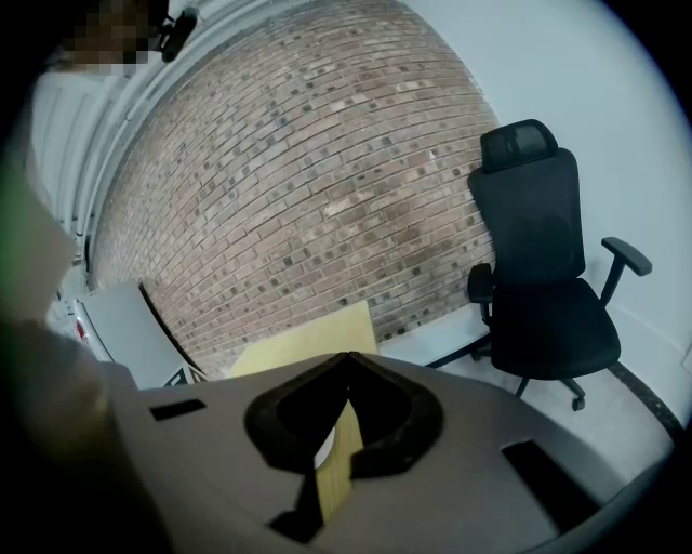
Input: Is the red-brown brick wall at x=291, y=174 farther from the camera than the pale yellow wooden table at x=307, y=344?
a: Yes b: No
Output: a: Yes
Input: What's the distance to the spot at x=283, y=291 from the camera position?
a: 416 mm b: 785 mm c: 1484 mm
Output: b: 785 mm
Input: Check whether the distance from the camera to the spot at x=255, y=144 is below 290 mm.
a: Yes b: No
Output: b: No
